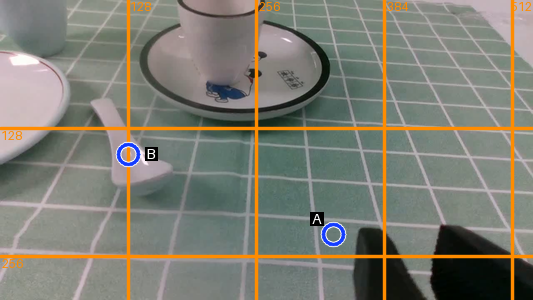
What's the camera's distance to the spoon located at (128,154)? 11.6 in.
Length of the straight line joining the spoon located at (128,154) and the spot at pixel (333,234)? 6.6 in.
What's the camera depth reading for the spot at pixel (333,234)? 10.5 in.
